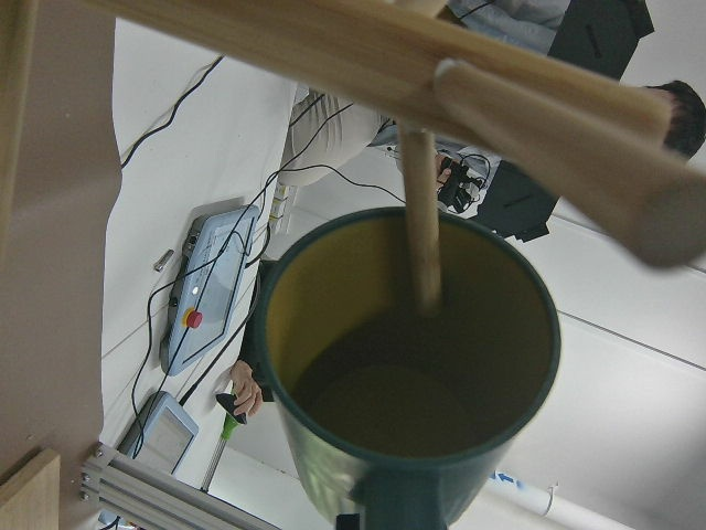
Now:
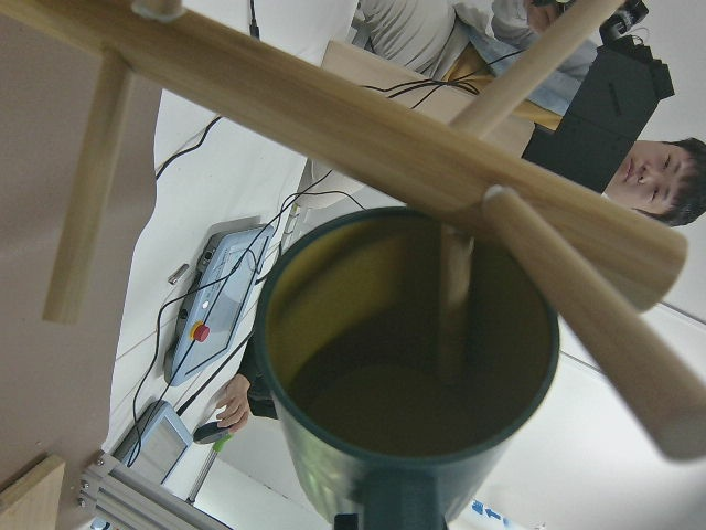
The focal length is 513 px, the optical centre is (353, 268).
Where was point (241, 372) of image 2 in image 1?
[241, 358]
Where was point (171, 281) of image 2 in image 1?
[157, 268]
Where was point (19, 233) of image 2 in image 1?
out of view
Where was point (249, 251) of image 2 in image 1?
[235, 232]
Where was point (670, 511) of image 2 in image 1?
[680, 459]
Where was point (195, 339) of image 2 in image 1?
[189, 326]
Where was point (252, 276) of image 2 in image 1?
[241, 259]
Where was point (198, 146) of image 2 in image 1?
[168, 124]
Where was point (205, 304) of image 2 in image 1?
[195, 289]
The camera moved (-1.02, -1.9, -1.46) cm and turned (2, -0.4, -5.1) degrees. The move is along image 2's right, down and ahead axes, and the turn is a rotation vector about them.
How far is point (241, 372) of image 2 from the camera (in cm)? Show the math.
In image 1: (241, 358)
Lens distortion: small
Corrected for the turn = (241, 358) rotated by (-2, 0.4, 5.1) degrees = (236, 366)
Parallax in y = 366 - 372 = -6 px, too small to triangulate
Depth by eye ~ 144.2 cm
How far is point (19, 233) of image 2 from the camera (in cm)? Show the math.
In image 1: out of view, so can't triangulate
Depth by eye ~ 31.5 cm
